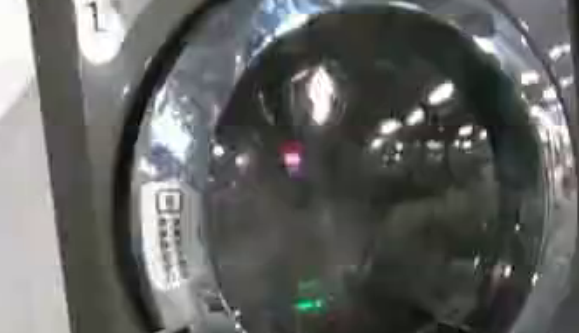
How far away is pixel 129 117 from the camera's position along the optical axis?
0.58 metres

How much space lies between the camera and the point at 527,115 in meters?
0.67

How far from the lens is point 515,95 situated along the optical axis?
2.204 ft

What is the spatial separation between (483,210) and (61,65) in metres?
0.51

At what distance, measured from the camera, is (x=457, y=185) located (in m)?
0.70

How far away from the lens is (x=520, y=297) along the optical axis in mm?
653

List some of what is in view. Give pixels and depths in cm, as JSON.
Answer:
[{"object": "door", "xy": [344, 171], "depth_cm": 68.2}]

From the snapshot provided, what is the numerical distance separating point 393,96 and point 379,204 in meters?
0.13

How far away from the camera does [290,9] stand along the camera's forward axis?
617 millimetres

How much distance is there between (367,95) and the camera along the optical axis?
2.247 feet

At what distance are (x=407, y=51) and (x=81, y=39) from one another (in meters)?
0.35

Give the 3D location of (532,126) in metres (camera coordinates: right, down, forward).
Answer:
(0.284, -0.046, 0.672)

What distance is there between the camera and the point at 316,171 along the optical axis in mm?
674

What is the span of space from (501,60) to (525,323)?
303mm

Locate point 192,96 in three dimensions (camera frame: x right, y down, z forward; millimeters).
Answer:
(-96, -68, 577)
